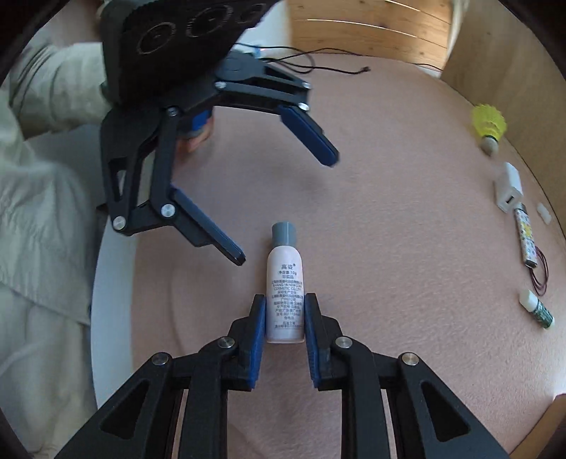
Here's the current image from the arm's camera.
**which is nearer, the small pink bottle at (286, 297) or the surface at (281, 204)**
the small pink bottle at (286, 297)

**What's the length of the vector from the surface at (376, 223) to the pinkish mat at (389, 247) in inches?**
roughly 0.8 inches

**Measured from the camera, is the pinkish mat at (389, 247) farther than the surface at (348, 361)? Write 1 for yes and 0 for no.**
1

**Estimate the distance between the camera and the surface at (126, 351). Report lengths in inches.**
roughly 4.5 inches

